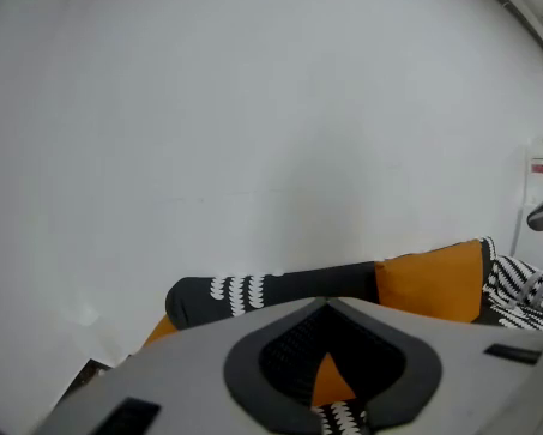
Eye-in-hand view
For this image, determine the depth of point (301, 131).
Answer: The depth is 51.7 cm.
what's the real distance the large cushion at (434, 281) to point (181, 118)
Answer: Somewhere around 94.5 cm.
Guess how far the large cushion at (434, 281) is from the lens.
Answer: Roughly 40.6 cm.
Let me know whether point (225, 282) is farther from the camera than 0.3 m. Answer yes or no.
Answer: Yes
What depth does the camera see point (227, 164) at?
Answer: The camera is 54.4 cm from point (227, 164).
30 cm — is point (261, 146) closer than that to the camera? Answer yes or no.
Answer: No
